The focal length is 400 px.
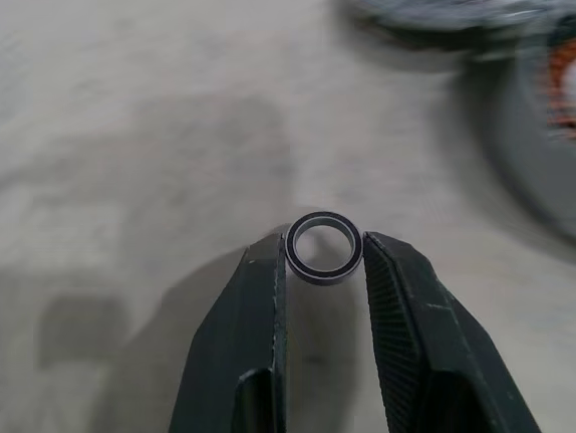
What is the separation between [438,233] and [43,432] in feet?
0.370

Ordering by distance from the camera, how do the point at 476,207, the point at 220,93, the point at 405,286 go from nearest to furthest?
the point at 405,286 → the point at 476,207 → the point at 220,93

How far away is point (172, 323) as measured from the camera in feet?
0.339

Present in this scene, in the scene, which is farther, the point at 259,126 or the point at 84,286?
the point at 259,126

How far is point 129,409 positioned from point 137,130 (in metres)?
0.087

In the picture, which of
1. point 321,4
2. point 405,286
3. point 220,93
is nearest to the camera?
point 405,286

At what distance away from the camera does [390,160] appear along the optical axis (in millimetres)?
132

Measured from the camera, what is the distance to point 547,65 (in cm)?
12.3

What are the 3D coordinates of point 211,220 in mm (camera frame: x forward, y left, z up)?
(119, 23, -1)

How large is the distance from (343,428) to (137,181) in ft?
0.300

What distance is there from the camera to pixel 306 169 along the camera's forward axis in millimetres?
129

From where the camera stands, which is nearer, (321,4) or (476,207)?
(476,207)

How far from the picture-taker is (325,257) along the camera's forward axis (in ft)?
0.371

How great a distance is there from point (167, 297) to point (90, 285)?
0.021m

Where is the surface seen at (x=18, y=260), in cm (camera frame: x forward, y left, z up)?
(11.1, 7.6, -1.2)

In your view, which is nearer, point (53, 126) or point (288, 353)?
point (288, 353)

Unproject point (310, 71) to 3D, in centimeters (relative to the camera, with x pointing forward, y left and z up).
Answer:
(15.2, -0.9, 5.6)

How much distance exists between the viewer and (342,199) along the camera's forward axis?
123mm

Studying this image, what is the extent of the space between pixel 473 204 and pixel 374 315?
0.056 metres

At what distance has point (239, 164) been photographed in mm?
130

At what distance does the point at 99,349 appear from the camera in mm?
100

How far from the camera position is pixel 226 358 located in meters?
0.061

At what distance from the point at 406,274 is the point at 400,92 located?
0.094 m
